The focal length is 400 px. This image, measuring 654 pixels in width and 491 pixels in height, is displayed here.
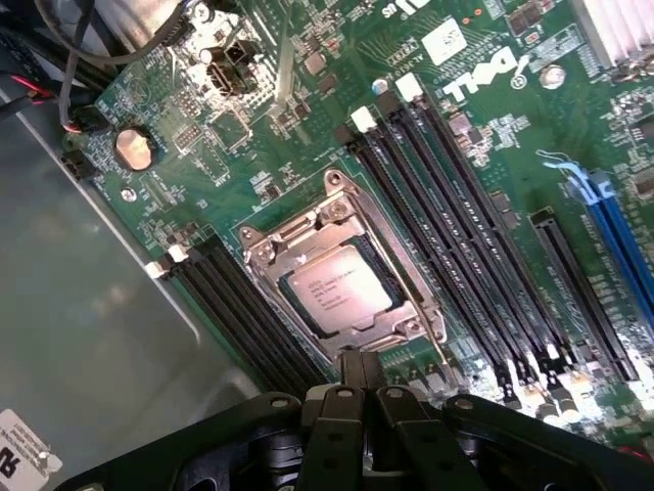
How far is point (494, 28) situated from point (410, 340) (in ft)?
0.461

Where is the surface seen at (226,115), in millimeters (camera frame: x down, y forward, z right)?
(-62, 184, -46)

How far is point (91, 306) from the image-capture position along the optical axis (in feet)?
0.630

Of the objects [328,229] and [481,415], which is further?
[328,229]

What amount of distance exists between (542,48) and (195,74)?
0.141 metres

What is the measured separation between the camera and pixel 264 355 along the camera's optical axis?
0.768 feet

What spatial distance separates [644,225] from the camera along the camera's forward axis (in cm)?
15.9

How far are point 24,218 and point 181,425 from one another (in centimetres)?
12.4

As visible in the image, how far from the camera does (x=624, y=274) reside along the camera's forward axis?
0.159m

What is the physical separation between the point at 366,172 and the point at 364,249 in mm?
35

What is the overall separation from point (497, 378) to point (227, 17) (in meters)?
0.207

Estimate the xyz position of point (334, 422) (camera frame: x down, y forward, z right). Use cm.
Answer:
(3.9, 9.1, 0.2)

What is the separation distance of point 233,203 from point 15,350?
0.109 metres

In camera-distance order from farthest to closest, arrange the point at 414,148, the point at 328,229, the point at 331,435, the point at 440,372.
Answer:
1. the point at 440,372
2. the point at 328,229
3. the point at 414,148
4. the point at 331,435

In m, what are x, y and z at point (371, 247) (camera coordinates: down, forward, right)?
(-0.001, 0.188, 0.021)

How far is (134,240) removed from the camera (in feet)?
0.740

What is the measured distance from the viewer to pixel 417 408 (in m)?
0.102

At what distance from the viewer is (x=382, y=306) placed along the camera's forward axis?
0.643ft

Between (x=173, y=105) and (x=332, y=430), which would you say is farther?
(x=173, y=105)

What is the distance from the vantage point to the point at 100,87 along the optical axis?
0.202 meters

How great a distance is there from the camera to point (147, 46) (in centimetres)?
15.2

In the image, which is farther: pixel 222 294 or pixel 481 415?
pixel 222 294

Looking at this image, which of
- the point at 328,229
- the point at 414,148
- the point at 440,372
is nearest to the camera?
the point at 414,148
